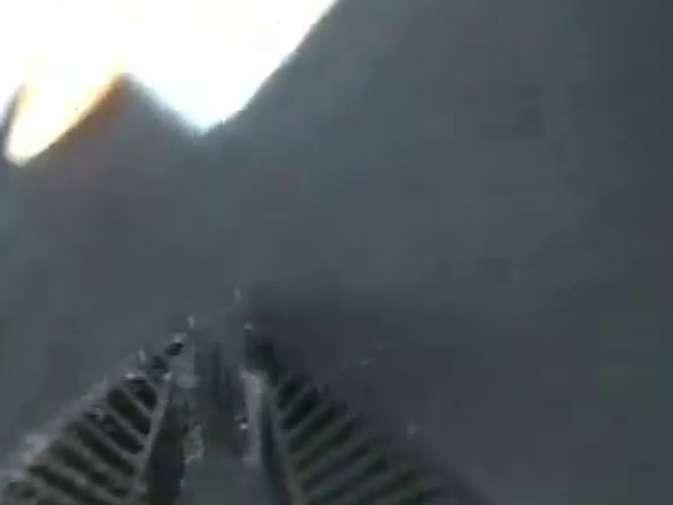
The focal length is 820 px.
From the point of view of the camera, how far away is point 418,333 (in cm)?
15.1

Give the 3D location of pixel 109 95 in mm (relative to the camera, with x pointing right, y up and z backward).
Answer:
(-35, 24, -124)

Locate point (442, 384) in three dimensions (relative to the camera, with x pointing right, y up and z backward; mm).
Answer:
(20, -25, -156)

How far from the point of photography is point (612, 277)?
0.156 meters

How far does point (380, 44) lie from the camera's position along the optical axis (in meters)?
0.132

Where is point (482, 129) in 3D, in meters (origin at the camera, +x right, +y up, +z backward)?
(0.024, 0.021, -0.141)

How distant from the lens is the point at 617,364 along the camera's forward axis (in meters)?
0.163

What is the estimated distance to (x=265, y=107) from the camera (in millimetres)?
131

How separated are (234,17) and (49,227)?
1.81 inches

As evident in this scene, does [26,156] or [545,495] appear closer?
[26,156]

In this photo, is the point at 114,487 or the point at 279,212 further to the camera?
the point at 279,212

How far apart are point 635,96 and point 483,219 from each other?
33 mm

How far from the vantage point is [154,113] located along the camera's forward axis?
12.7 centimetres

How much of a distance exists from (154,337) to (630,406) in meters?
0.094

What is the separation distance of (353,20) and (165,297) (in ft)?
0.180

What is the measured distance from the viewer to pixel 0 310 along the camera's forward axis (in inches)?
5.19

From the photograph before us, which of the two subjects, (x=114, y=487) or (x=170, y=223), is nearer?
(x=114, y=487)

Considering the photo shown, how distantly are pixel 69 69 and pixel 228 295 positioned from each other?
0.154 ft

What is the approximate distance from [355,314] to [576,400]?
4.9cm

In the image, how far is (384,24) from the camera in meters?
0.131

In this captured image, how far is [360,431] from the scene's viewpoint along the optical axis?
108mm
